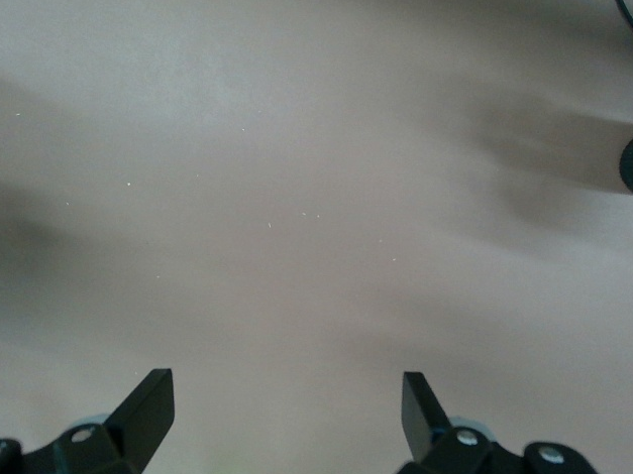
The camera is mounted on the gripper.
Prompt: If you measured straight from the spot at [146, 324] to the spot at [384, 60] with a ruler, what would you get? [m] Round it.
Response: 0.53m

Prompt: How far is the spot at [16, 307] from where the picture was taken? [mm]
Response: 619mm

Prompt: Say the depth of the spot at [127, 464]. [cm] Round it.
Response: 10cm

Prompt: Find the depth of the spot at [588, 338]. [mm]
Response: 593mm

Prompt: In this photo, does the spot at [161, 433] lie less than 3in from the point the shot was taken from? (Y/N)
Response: N

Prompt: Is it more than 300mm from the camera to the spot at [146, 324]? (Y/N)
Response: Y

